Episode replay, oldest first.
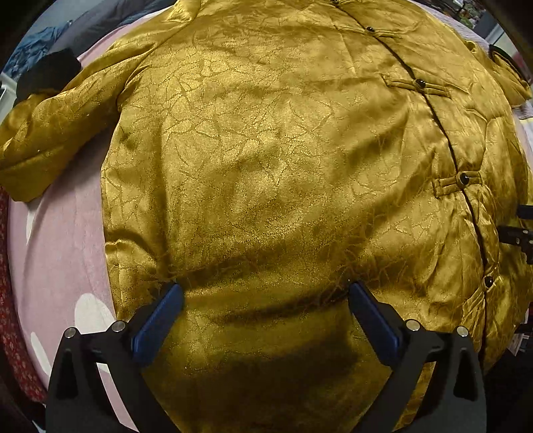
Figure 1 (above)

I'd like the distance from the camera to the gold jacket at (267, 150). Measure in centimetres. Approx. 10.7cm.
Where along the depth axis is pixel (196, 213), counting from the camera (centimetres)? Approx. 10.5cm.
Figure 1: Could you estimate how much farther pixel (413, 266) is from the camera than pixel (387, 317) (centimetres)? Approx. 3.4cm.
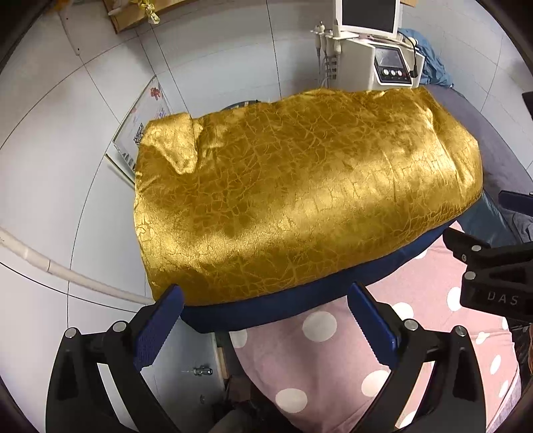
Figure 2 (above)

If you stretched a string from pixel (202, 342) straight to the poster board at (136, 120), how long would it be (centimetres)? Approx. 110.8cm.
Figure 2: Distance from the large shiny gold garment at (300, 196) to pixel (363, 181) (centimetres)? Approx. 7.1cm.
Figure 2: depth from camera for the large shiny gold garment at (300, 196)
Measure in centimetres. Approx. 18.2cm.
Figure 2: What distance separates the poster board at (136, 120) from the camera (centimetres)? Approx. 62.6cm.
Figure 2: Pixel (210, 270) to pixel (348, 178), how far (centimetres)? Approx. 15.6cm.
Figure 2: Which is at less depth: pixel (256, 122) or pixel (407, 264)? Pixel (256, 122).
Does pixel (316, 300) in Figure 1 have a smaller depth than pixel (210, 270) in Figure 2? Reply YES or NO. YES.
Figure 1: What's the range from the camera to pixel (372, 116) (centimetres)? Approx. 11.1cm.
